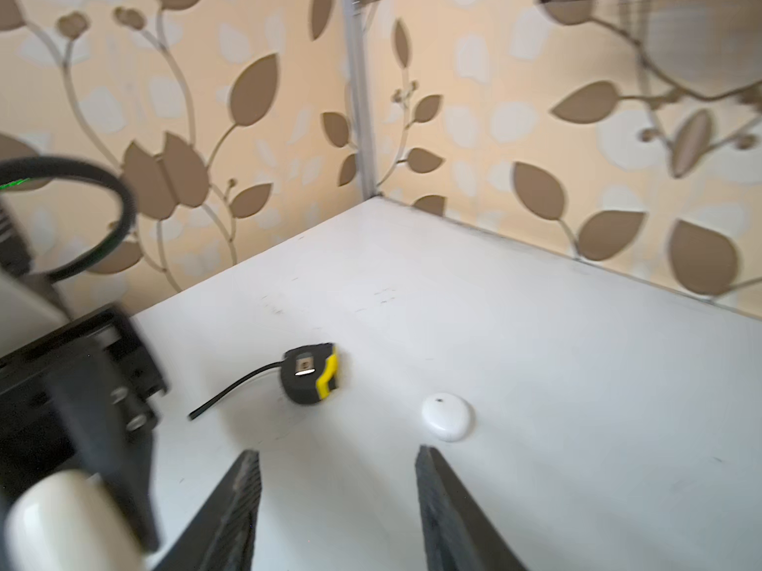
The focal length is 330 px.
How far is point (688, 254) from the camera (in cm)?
45.0
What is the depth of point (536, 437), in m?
0.330
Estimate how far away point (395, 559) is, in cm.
27.0
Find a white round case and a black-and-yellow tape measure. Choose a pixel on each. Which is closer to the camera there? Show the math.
White round case: pixel (446, 416), depth: about 34.0 cm
Black-and-yellow tape measure: pixel (310, 372), depth: about 39.5 cm
Comparison: 34.0 < 39.5
Closer: white round case
